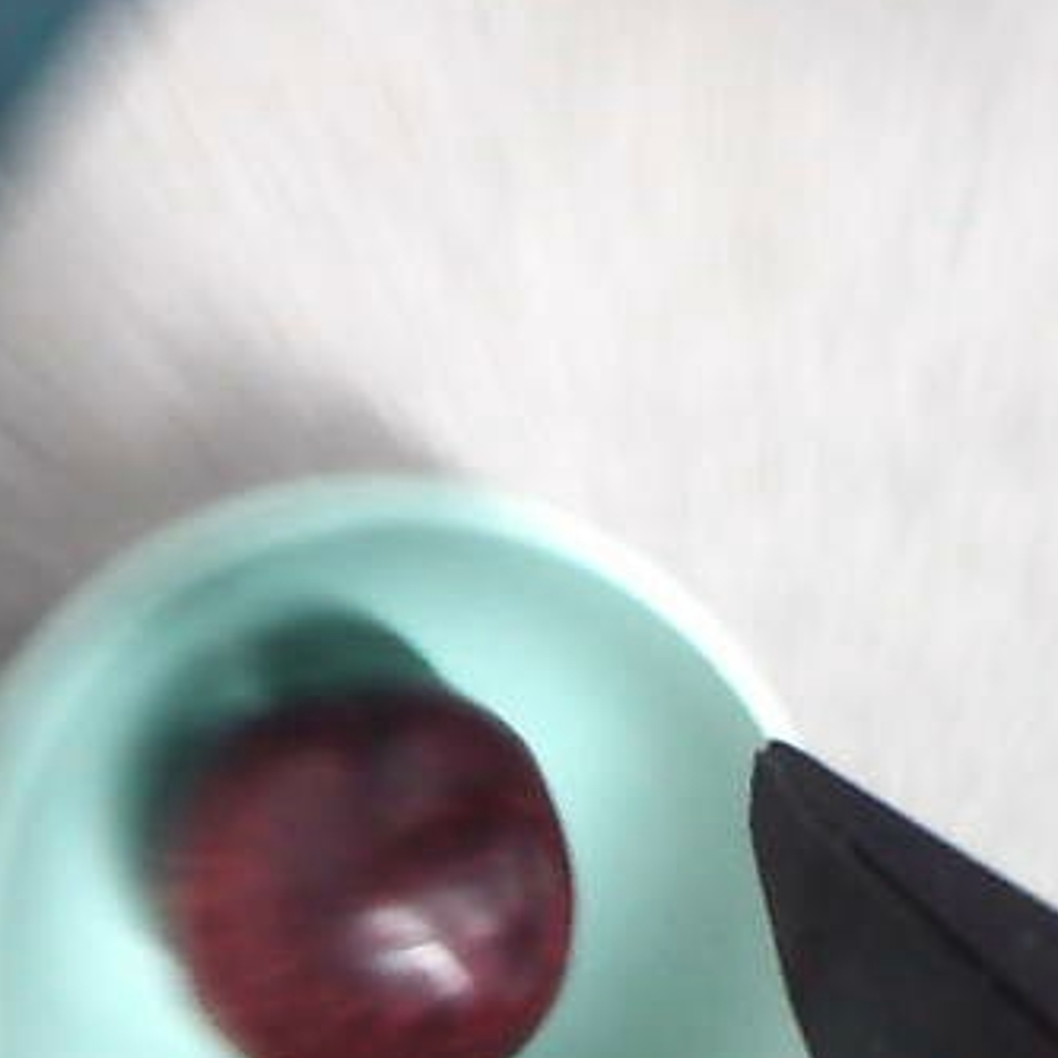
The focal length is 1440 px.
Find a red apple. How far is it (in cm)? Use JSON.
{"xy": [366, 884], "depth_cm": 18.3}
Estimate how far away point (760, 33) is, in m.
0.278
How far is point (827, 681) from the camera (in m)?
0.257
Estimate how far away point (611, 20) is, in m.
0.274
